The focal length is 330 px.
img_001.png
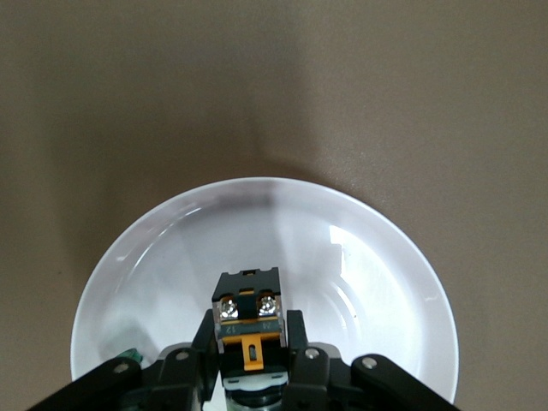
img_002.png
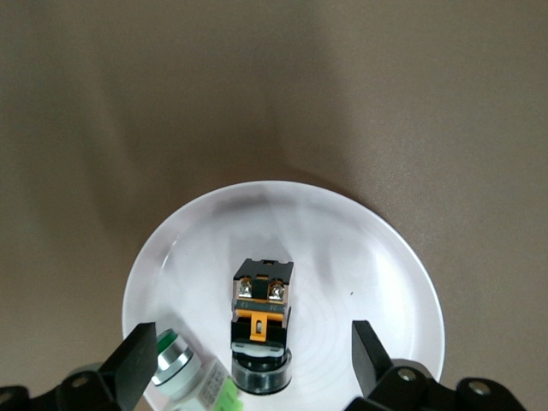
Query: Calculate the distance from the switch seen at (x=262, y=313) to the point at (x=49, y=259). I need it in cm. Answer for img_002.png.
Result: About 15.4 cm, straight-line.
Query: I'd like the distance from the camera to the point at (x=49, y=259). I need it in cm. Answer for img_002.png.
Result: The camera is 21.9 cm from the point at (x=49, y=259).
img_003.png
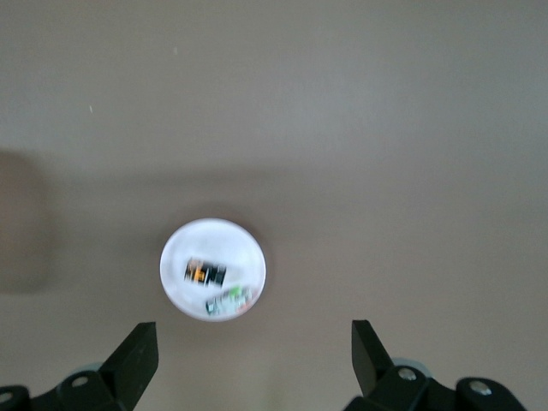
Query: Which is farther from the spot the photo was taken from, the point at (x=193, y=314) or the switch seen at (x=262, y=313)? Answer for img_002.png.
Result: Probably the point at (x=193, y=314).
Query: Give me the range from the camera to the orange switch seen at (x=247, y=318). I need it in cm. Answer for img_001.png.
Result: Roughly 13.3 cm from the viewpoint.
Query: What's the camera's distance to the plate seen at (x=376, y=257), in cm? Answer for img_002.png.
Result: The camera is 18.5 cm from the plate seen at (x=376, y=257).
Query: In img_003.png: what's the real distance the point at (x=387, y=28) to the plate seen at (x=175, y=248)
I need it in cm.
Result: That's roughly 50.6 cm.
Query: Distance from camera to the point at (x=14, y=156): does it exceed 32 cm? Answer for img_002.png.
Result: No
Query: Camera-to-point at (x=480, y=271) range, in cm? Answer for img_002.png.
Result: Close to 18.6 cm.
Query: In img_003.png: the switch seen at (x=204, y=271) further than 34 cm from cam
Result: Yes
